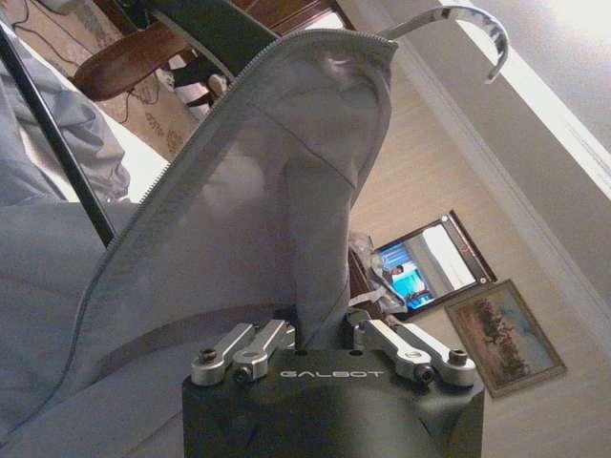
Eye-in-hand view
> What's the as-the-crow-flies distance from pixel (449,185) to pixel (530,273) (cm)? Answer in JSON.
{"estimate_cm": 108}
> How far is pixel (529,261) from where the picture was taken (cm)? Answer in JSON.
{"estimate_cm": 328}
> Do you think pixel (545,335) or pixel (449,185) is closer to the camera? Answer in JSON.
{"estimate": "pixel (545,335)"}
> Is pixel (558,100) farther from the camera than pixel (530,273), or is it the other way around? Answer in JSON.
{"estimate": "pixel (530,273)"}
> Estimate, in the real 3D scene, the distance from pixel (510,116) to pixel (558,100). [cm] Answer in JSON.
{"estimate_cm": 46}
